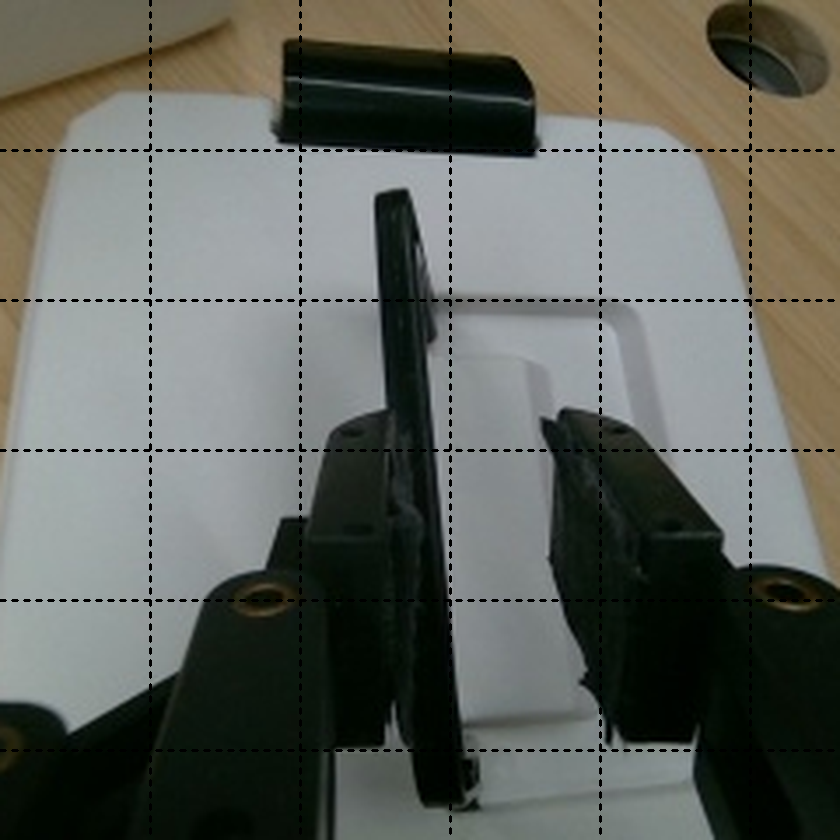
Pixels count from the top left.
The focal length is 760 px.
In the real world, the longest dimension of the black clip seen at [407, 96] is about 7 centimeters.
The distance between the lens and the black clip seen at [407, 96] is 20 centimeters.
